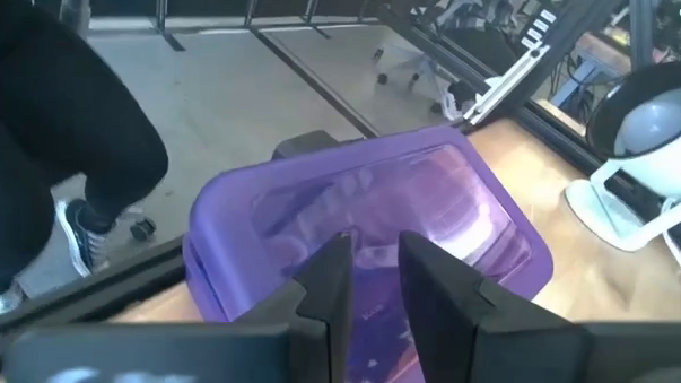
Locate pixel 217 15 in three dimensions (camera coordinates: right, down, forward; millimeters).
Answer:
(-723, -1035, 2167)

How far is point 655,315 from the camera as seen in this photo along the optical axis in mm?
344

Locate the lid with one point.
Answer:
(375, 259)

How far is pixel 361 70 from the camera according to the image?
245.3 centimetres

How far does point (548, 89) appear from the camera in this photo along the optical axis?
0.526m

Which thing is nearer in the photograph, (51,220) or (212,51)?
(51,220)

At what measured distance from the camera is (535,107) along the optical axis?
539mm

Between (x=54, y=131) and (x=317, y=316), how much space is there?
2.477 ft

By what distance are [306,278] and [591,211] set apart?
45.7 cm

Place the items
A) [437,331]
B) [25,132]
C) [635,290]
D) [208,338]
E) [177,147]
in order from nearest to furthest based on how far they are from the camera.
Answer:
[208,338] → [437,331] → [635,290] → [25,132] → [177,147]

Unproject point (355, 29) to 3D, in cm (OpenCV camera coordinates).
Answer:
(11.7, -127.8, 291.5)

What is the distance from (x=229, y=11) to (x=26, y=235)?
2056 mm

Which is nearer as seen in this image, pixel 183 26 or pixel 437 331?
pixel 437 331

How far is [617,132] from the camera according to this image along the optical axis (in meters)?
0.360

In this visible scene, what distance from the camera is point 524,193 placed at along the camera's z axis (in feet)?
1.349

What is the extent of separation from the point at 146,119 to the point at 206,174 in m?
0.611

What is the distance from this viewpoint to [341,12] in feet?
9.510

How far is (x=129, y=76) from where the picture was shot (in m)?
1.598
